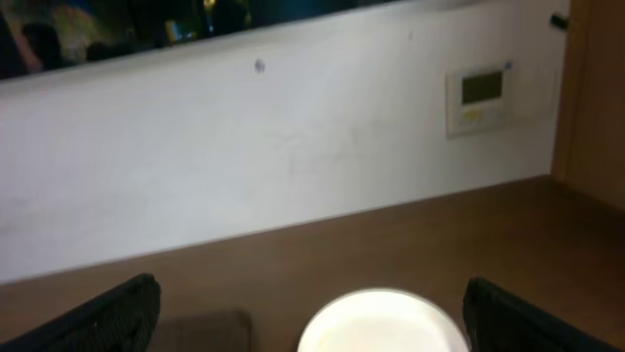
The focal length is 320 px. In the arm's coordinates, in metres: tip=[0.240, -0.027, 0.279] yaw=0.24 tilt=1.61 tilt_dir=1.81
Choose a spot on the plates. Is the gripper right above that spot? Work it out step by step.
Plates: pixel (386, 321)
Going straight down, the gripper lands: below the picture
Gap right in the picture ~ 0.048 m
Gap up in the picture ~ 0.234 m
Picture right, in the arm's axes = (cos(yaw), sin(yaw)) = (cos(0.24), sin(0.24)) = (0.971, 0.238)
Picture up, in the arm's axes = (-sin(yaw), cos(yaw)) = (-0.238, 0.971)
Move = gap right * picture right + gap up * picture up = 0.048 * (0.971, 0.238) + 0.234 * (-0.238, 0.971) = (-0.009, 0.239) m
Target = tip + move = (0.240, -0.027) + (-0.009, 0.239) = (0.231, 0.212) m
Distance to move = sqrt((-0.009)**2 + 0.239**2) = 0.239 m
Lined up (within 0.02 m)? 0.239 >= 0.02, so no
